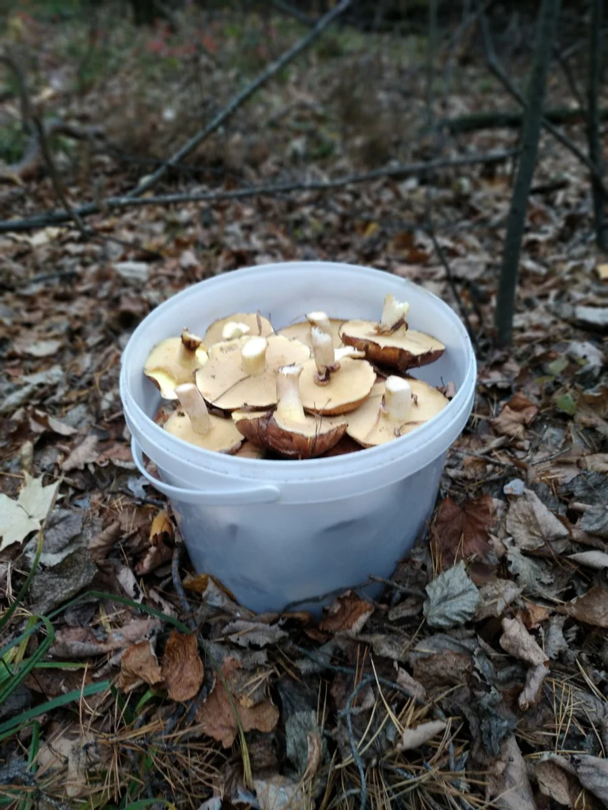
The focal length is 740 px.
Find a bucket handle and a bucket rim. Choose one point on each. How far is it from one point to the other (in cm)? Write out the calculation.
Bucket handle: pixel (207, 494), depth ≈ 47.6 cm
Bucket rim: pixel (304, 465), depth ≈ 47.2 cm
Offset across the image ≈ 6.6 cm
Depth offset = 47.6 - 47.2 = 0.4 cm
Straight-line distance = sqrt(offset across the image^2 + depth offset^2) = sqrt(6.6^2 + 0.4^2) = 6.6 cm
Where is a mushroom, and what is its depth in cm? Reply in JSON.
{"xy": [247, 371], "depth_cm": 57.8}
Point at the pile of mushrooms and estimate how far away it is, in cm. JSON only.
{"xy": [296, 385], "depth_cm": 54.1}
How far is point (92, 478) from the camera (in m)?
0.687
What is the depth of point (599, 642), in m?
0.537
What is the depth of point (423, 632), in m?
0.543
